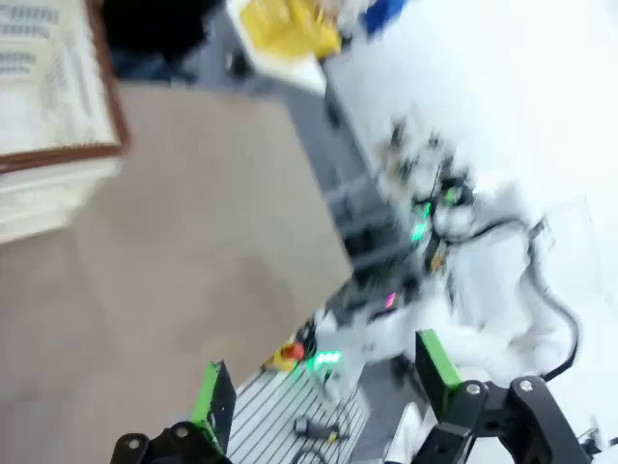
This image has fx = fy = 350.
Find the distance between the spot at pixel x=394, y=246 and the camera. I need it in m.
2.185 m
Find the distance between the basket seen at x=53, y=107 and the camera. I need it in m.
0.231 m
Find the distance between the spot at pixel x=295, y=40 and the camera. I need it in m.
0.936 m
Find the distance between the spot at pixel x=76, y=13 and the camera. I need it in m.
0.257 m
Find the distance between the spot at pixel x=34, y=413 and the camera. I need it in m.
0.283 m
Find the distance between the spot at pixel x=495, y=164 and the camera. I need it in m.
3.102 m
